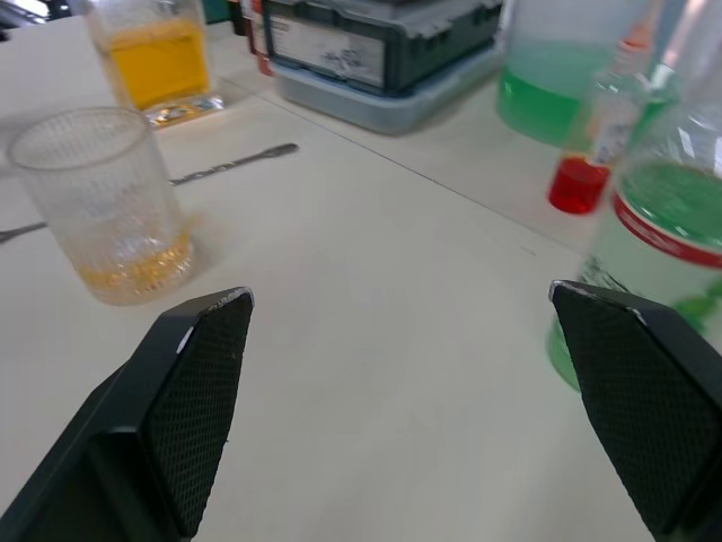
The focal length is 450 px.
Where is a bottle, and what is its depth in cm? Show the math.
Position in the image: (610, 112)
Opposite edges: (587, 94), (638, 118)
Size in pixels = sqrt((638 - 587)^2 + (118 - 94)^2) = 56 px
Real size: about 3.6 cm
Depth = focal length * real size / size in pixels = 450 * 3.6 / 56 = 28.9 cm
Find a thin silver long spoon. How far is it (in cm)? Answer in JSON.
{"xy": [284, 149], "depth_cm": 40.2}
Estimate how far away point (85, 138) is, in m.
0.25
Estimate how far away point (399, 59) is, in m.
0.38
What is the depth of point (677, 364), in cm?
6.4
